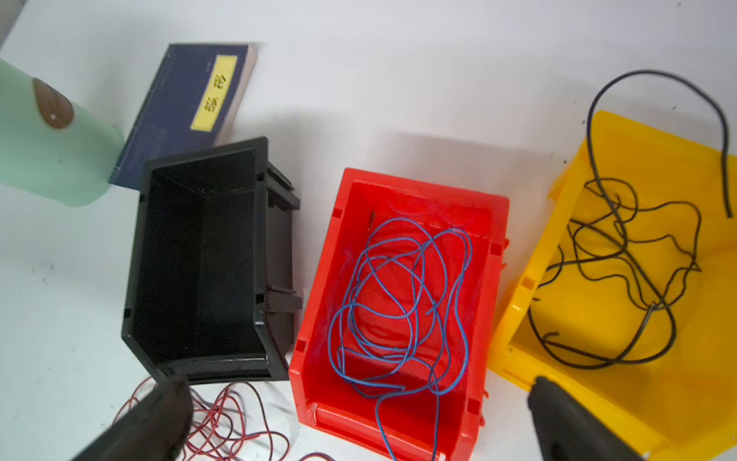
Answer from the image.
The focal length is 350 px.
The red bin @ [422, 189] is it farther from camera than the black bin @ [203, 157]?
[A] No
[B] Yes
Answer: A
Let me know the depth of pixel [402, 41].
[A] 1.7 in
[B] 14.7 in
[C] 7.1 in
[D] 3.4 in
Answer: B
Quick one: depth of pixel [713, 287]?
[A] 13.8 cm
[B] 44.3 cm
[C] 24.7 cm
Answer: C
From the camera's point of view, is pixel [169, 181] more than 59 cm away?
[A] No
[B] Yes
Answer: A
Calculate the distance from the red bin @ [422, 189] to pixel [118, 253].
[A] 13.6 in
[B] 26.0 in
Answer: A
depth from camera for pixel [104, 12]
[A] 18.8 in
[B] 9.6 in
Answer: A
